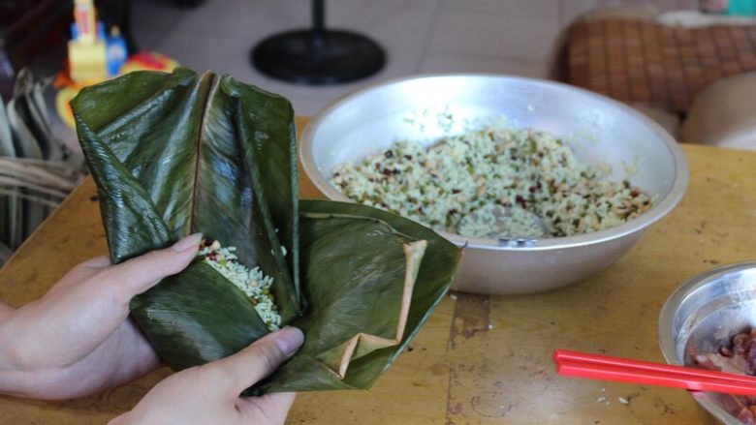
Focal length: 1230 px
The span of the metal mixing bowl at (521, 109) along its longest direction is 38.6 centimetres.
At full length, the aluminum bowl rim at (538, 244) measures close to 35.0 centimetres.
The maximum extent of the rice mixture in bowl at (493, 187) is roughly 32.2 centimetres.
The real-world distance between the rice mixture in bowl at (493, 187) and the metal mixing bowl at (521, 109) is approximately 12.2 centimetres.
